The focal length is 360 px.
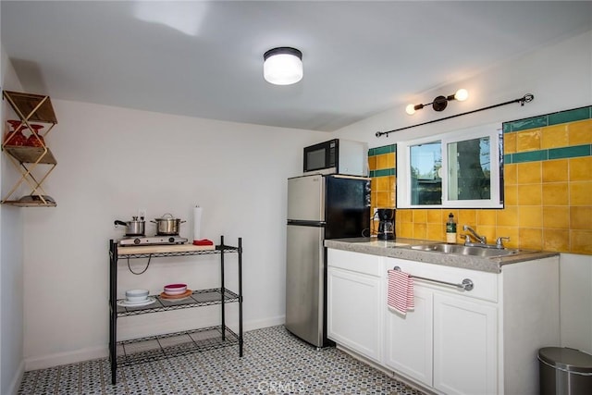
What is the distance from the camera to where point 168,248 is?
287cm

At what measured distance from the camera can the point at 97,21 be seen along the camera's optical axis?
69.9 inches

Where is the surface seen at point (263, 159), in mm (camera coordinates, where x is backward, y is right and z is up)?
(-3877, -355, 410)

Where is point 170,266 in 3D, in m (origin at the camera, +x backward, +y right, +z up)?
(-3.33, -1.16, -0.64)

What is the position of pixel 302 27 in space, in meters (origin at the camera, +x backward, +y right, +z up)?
(-1.85, 0.04, 0.88)

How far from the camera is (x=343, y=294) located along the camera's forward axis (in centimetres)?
296

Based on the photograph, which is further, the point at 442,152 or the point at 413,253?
the point at 442,152

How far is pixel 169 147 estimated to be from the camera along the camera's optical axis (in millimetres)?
3383

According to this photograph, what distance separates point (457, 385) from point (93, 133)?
3277 millimetres

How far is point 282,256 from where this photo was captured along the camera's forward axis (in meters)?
3.95

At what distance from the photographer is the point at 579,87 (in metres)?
2.06

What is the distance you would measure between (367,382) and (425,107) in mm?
2188

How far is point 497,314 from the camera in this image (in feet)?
6.13

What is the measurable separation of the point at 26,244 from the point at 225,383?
1890mm

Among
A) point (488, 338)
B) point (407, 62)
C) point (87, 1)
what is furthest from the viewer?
point (407, 62)

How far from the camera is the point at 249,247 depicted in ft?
12.3

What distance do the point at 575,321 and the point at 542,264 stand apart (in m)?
0.38

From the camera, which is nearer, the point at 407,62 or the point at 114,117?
the point at 407,62

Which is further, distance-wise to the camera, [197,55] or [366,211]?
[366,211]

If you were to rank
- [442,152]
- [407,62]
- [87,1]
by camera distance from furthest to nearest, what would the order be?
1. [442,152]
2. [407,62]
3. [87,1]

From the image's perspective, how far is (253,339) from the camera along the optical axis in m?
3.44

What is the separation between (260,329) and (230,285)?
56 centimetres

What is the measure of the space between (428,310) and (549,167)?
1137mm
